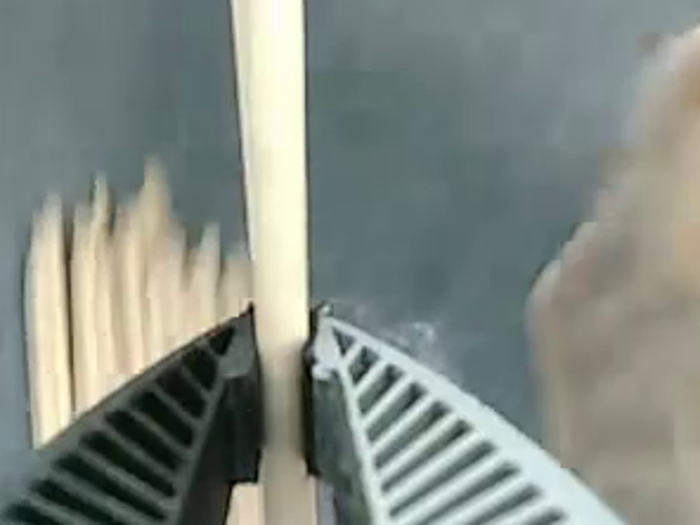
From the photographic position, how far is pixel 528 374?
0.310m

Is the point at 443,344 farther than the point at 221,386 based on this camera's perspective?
Yes

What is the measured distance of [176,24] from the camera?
13.19 inches

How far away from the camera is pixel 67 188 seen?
0.327 metres

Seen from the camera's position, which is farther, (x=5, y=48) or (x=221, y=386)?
(x=5, y=48)

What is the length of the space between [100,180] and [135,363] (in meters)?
0.060

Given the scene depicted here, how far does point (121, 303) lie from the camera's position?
31.3cm

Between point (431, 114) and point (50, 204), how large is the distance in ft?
0.395

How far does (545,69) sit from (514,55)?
0.010 meters

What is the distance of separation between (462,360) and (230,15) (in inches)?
5.11

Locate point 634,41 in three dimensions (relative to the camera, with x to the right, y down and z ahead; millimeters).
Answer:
(88, -68, 327)

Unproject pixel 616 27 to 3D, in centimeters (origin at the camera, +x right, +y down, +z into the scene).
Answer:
(8.2, -7.3, 32.8)

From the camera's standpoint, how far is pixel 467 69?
0.328 metres

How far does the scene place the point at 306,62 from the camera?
331mm

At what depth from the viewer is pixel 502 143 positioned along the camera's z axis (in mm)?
323

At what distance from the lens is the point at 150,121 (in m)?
0.330

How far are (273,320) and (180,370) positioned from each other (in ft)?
0.040

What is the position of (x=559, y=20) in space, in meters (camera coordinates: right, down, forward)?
(0.065, -0.075, 0.329)

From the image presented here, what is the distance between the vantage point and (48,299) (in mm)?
317

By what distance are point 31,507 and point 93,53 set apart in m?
0.260

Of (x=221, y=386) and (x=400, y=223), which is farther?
(x=400, y=223)
